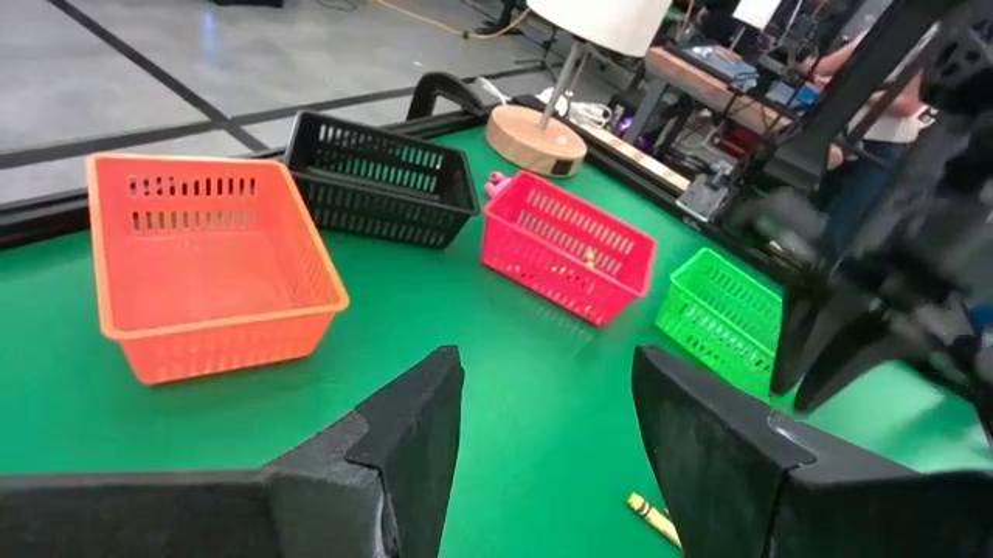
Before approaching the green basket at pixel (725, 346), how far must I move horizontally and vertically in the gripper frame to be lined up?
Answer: 188 mm to the right, 148 mm down.
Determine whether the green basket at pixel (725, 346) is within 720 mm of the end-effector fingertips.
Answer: Yes.
